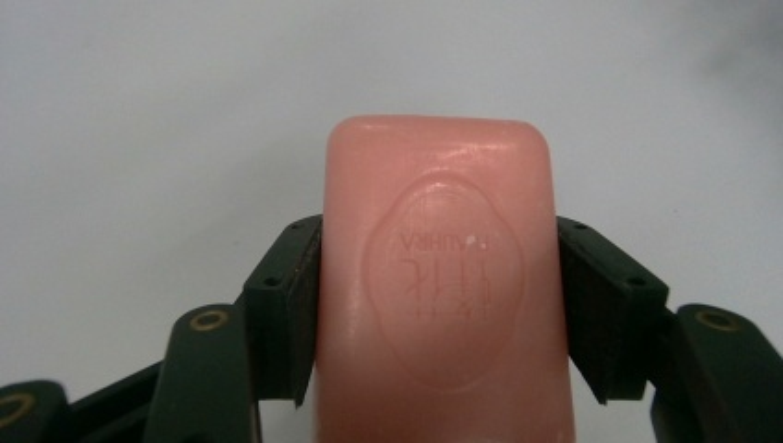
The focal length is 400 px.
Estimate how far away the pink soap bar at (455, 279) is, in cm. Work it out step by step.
Real span ≈ 4.9 cm
Endpoints: (322, 279), (558, 279)
Apparent span = 558 - 322 = 236 px
Distance = focal length * real span / apparent span = 400 * 4.9 / 236 = 8.3 cm
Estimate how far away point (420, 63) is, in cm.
17.5
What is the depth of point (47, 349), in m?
0.131
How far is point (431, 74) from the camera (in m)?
0.173
